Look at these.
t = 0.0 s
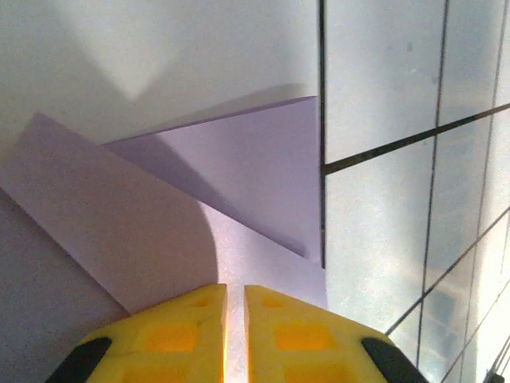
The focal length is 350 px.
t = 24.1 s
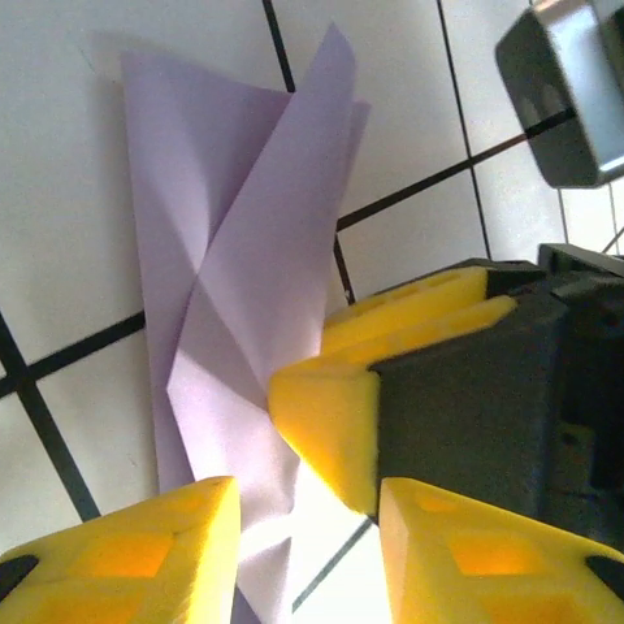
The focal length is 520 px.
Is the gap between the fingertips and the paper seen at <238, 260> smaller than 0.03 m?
No.
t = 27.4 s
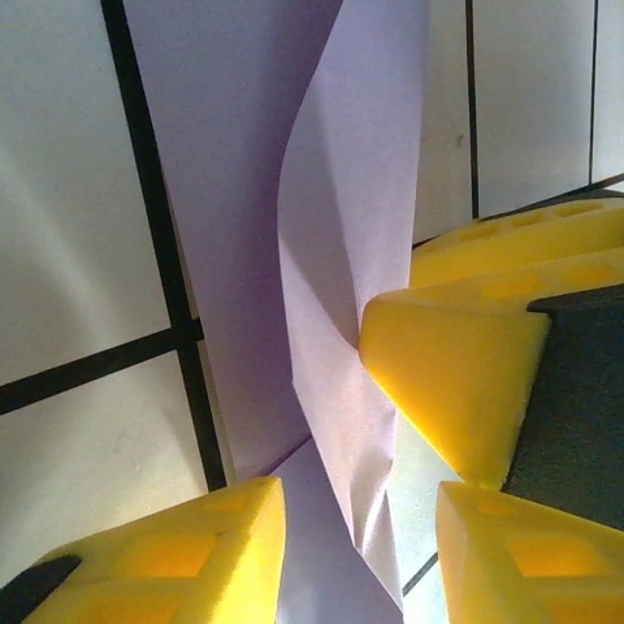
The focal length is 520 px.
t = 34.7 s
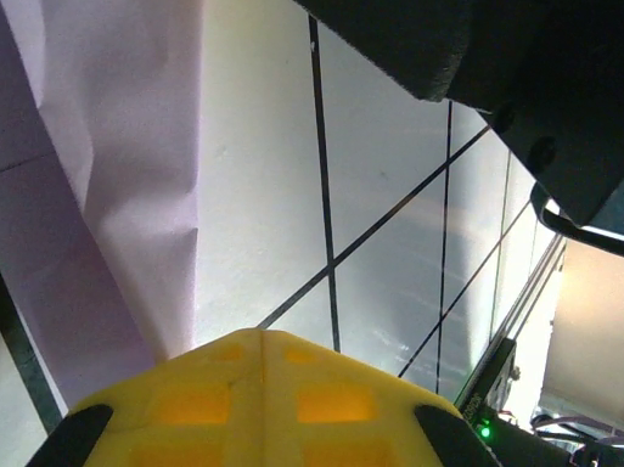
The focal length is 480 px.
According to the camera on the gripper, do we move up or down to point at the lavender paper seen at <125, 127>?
Up.
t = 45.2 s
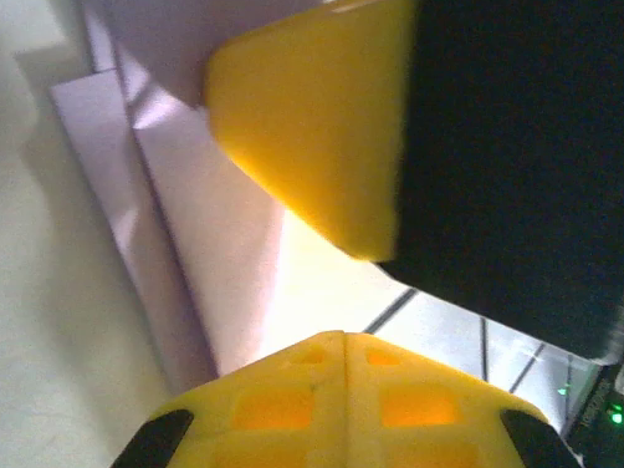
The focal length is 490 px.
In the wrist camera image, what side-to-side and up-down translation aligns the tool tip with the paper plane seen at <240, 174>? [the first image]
Right: 0.001 m; up: 0.030 m.
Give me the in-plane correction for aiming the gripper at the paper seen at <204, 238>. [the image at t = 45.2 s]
Left: 0.024 m; up: 0.024 m.
